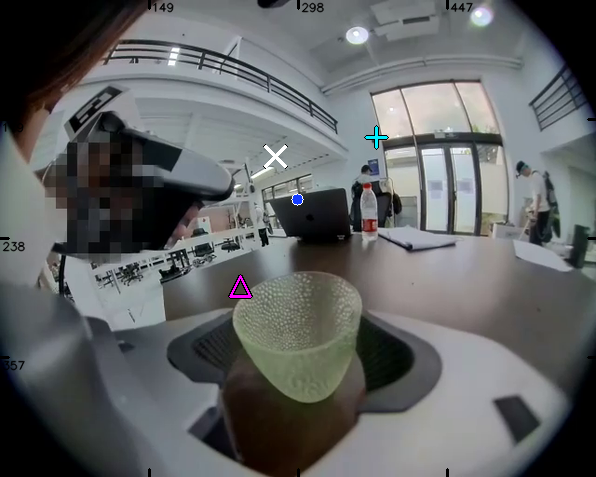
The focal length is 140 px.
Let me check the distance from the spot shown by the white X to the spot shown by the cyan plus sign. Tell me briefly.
I get 276 cm.
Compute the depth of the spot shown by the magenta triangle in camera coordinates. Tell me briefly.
Roughly 30 cm.
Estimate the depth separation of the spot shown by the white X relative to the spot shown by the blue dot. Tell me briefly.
Close to 289 cm.
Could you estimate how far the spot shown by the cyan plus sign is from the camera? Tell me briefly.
The camera is 293 cm from the spot shown by the cyan plus sign.
